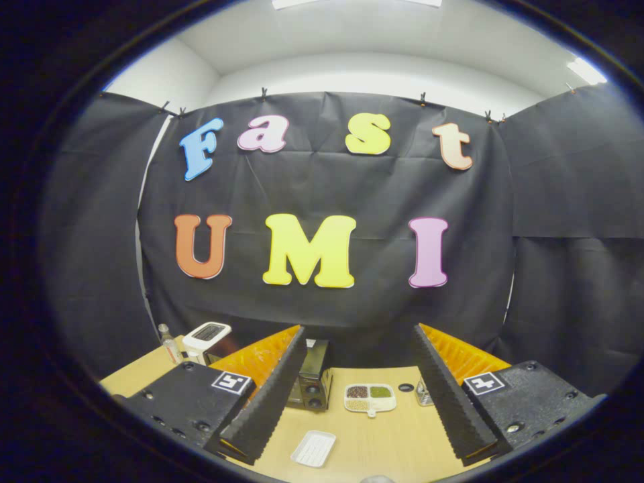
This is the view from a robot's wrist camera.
> what depth is the small black disc at pixel column 405, row 387 at
Reply in plain English.
51.3 cm from the camera.
> I'm wondering how far the small black disc at pixel column 405, row 387 is from the white appliance at pixel column 208, row 335. Reply in plain English.
Looks like 70.4 cm.
> Depth check: which is nearer the camera, the white divided dish at pixel column 370, row 397 or the white appliance at pixel column 208, row 335? Reply in plain English.
The white divided dish is closer.
> Estimate the distance between the camera and the small dark toaster oven at pixel column 315, row 376. Reply in plain English.
It's roughly 40.8 cm from the lens.
